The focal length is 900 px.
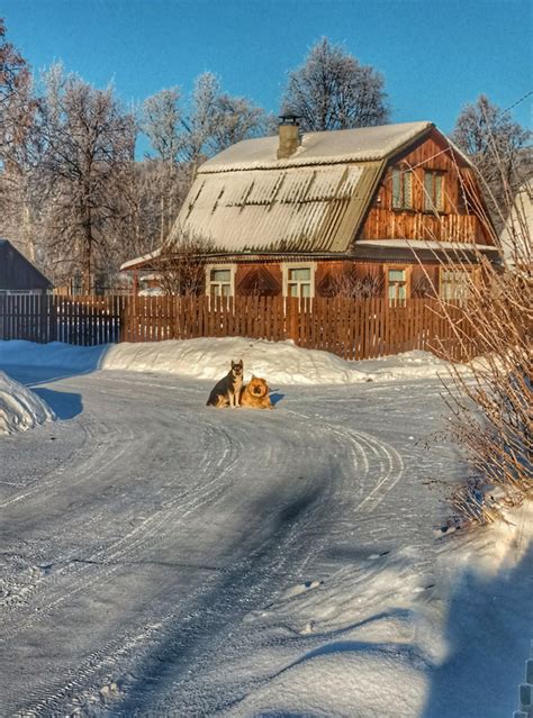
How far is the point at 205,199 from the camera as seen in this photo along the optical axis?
3412cm

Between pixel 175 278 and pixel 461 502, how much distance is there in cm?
2237

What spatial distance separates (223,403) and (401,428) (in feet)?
11.7

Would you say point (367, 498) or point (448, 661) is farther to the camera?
point (367, 498)

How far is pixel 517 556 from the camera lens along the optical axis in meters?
5.45

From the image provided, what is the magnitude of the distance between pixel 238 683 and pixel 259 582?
1.68m

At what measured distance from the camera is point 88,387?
722 inches

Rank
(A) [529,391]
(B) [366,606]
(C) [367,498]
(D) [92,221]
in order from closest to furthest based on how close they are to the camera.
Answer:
(B) [366,606], (A) [529,391], (C) [367,498], (D) [92,221]

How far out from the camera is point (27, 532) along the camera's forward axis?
7477 millimetres

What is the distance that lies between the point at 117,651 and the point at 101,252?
42230 millimetres

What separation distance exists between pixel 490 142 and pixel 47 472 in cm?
616

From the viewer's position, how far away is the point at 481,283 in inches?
250

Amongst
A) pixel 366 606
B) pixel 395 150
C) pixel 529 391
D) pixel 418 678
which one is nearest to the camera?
pixel 418 678

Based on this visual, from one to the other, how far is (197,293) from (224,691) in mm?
29266

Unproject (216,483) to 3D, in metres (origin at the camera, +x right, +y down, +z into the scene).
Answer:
(-0.52, 1.31, 9.38)

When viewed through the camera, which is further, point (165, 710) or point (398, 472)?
point (398, 472)

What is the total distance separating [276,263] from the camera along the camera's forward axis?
31.1 meters

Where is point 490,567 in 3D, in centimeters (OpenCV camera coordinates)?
(134, 125, 534)

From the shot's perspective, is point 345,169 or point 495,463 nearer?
point 495,463

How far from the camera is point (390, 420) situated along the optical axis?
14.0 meters

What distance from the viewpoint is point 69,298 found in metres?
28.0

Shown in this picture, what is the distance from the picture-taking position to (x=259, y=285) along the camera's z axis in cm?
3170

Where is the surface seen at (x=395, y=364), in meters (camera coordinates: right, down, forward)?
(3.29, 0.14, 22.89)
